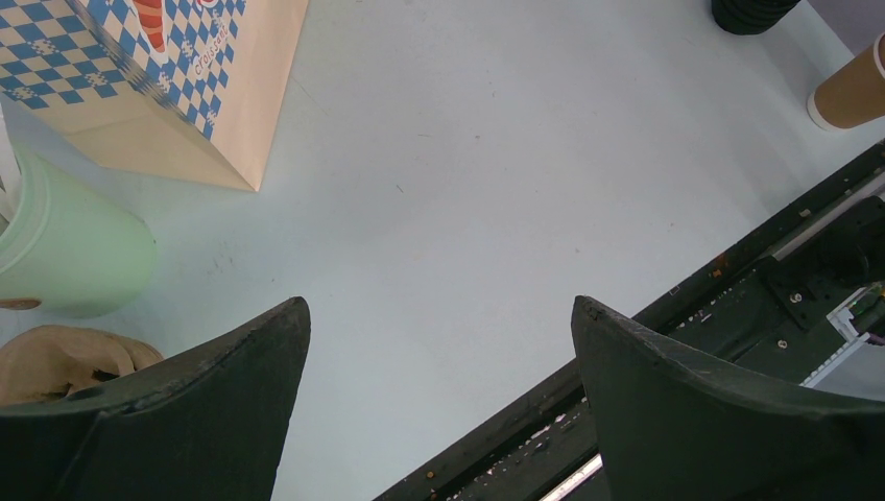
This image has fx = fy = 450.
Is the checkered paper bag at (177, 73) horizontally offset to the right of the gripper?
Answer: No
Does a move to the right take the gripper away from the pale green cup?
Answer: Yes
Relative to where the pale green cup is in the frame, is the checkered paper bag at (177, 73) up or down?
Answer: Up
